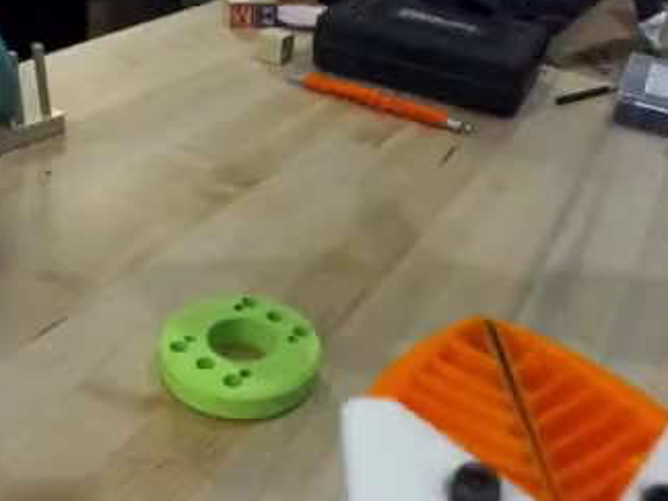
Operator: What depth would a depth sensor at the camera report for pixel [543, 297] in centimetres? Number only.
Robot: 51.7
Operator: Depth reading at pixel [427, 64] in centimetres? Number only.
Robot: 79.1
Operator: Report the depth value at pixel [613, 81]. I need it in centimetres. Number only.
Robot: 94.2
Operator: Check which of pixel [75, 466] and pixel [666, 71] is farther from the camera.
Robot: pixel [666, 71]
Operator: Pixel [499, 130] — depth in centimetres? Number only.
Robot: 76.6
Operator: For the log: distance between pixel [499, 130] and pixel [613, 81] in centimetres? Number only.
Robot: 26.2
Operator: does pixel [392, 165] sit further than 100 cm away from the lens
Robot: no
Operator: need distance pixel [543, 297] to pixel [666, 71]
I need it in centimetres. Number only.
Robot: 50.3
